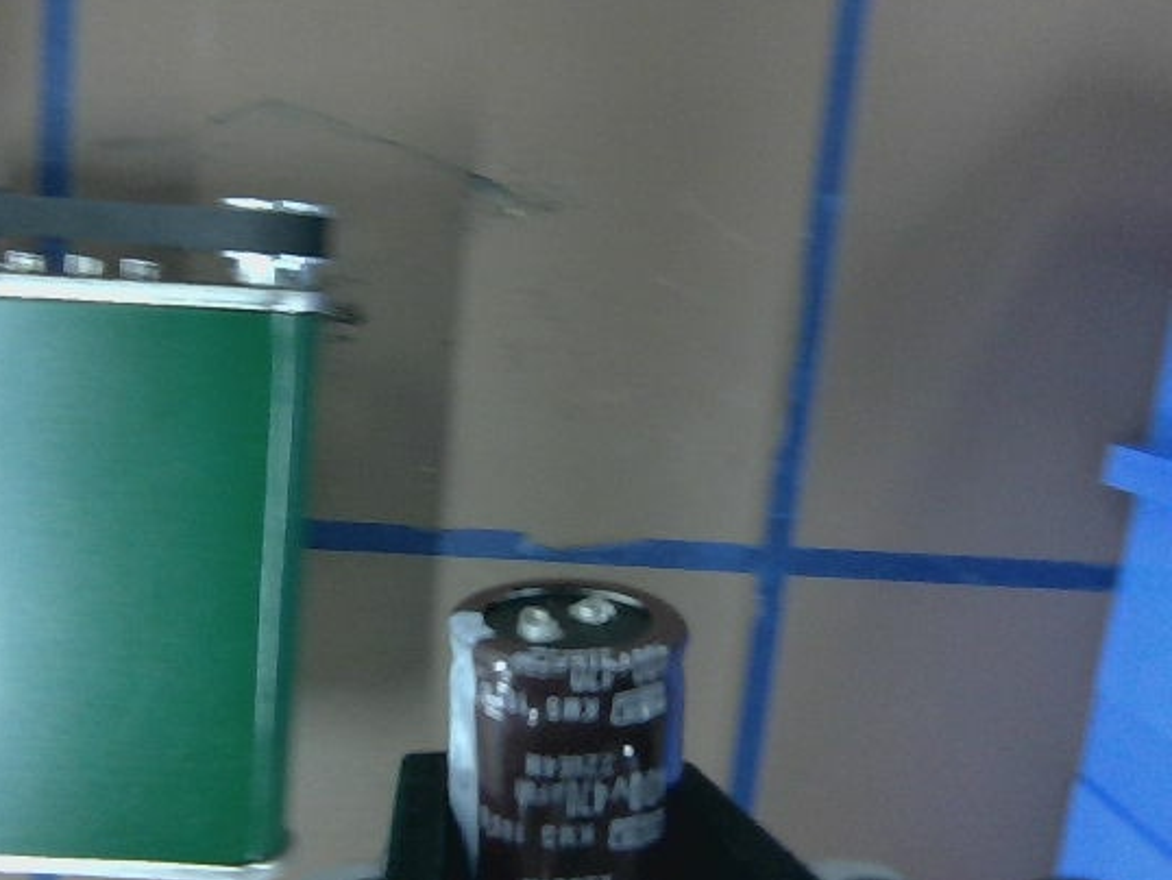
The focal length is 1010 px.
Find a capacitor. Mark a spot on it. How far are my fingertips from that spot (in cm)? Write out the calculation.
Where the fingertips would meet: at (556, 814), depth: about 16.0 cm
Capacitor: at (565, 669), depth: about 11.9 cm
Forward = object depth - fingertip depth = 11.9 - 16.0 = -4.1 cm
Right of the fingertips: about -0.2 cm
Down from the fingertips: about -3.2 cm
Total distance = sqrt(forward^2 + right^2 + down^2) = sqrt((-4.1)^2 + (-0.2)^2 + (-3.2)^2) = 5.2 cm
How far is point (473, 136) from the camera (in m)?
0.306
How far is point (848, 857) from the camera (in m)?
0.352
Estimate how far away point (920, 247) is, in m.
0.315
